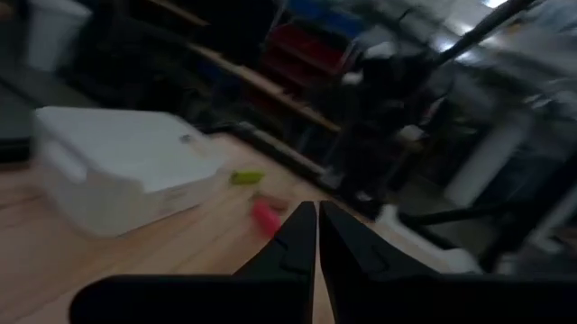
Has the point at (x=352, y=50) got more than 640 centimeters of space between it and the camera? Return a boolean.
false

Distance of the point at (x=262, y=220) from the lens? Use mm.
roughly 472 millimeters

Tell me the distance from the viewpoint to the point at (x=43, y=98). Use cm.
roughly 226.4 centimeters

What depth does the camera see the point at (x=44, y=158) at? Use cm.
roughly 30.2 centimeters

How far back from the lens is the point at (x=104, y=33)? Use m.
roughly 2.641 meters

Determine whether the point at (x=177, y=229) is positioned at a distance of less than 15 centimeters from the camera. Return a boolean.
false

